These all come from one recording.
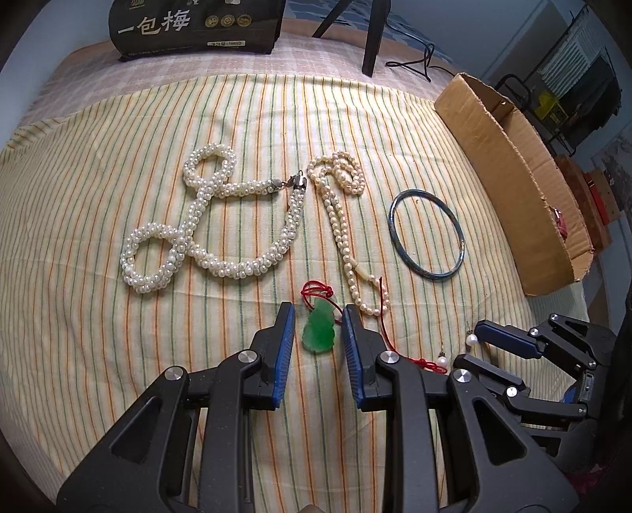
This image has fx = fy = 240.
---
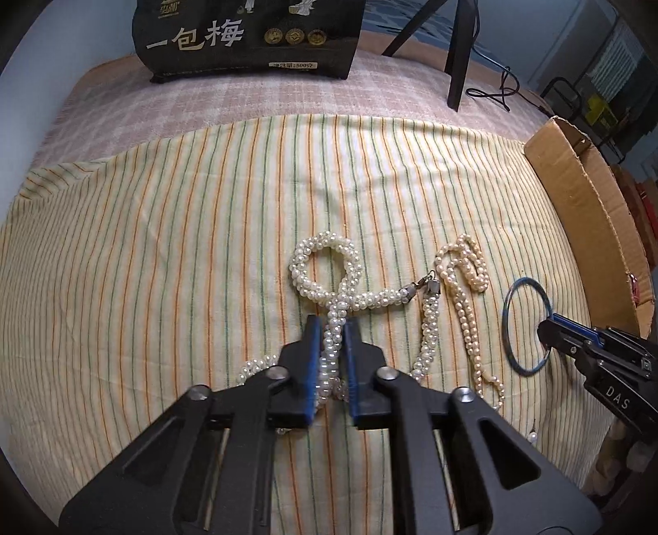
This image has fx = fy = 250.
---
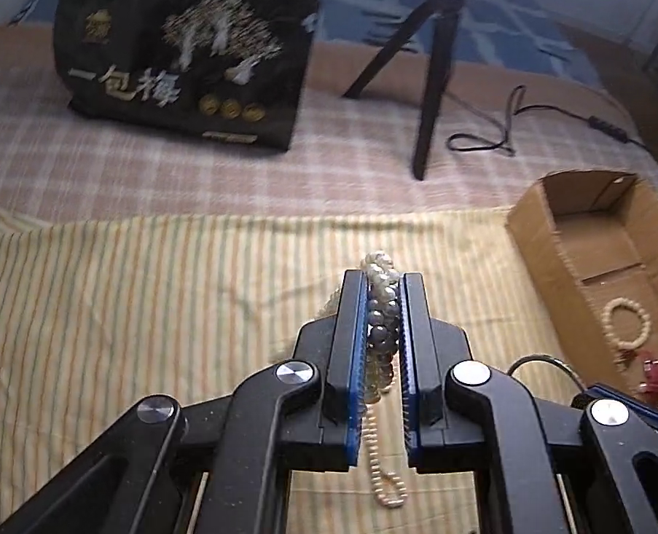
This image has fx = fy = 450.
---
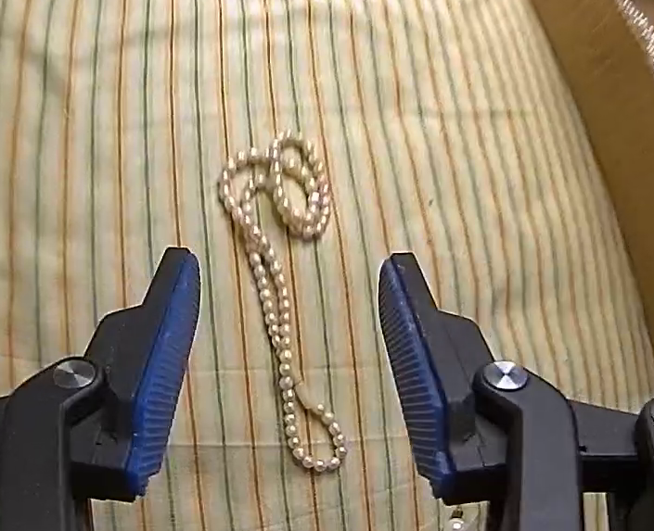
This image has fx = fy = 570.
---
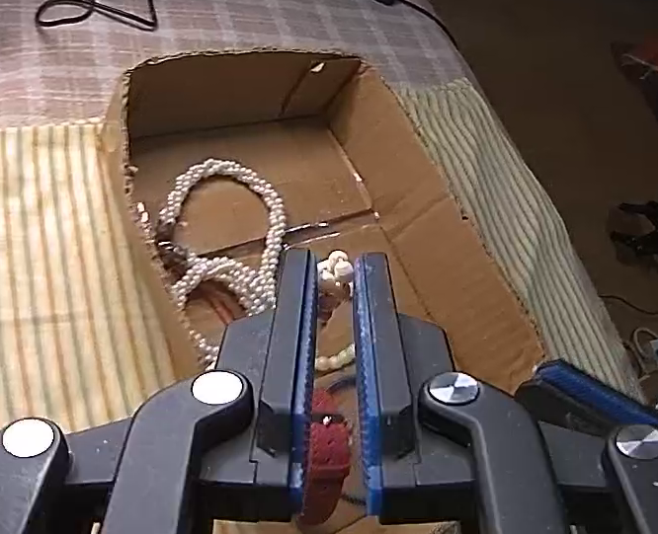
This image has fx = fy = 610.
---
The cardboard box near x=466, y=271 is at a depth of 35.1 centimetres.
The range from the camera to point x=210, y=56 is 30.7 centimetres.
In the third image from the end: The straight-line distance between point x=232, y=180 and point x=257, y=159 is 3.6 centimetres.
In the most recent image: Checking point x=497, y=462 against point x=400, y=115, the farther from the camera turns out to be point x=400, y=115.
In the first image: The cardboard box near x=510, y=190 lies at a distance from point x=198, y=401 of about 27.1 centimetres.
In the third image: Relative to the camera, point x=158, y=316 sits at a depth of 29.7 centimetres.
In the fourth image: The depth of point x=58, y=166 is 17.2 centimetres.
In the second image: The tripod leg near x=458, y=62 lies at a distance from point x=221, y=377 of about 34.9 centimetres.
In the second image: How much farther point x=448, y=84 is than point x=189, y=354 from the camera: 14.4 centimetres.
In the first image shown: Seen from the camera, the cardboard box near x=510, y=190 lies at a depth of 17.3 centimetres.
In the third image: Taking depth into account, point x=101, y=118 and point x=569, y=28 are 199.7 centimetres apart.
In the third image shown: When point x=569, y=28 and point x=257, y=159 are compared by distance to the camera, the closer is point x=257, y=159.
